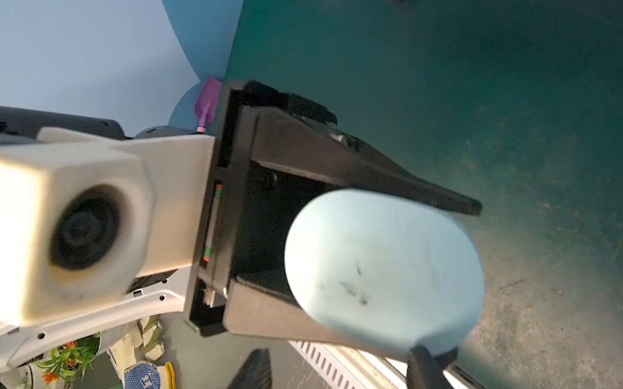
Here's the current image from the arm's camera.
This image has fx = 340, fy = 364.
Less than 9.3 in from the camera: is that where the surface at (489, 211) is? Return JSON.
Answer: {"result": false}
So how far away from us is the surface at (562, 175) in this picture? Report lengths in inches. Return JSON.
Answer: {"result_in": 12.5}
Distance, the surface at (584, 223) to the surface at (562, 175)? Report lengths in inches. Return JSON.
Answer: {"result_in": 1.8}
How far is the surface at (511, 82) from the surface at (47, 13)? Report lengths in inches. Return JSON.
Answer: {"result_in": 25.2}
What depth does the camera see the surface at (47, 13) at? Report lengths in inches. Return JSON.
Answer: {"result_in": 20.3}
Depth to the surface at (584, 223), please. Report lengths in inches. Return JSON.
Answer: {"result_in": 12.0}
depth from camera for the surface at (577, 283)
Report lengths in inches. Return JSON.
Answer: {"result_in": 12.2}
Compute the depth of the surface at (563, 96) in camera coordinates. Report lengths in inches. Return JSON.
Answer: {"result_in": 12.4}
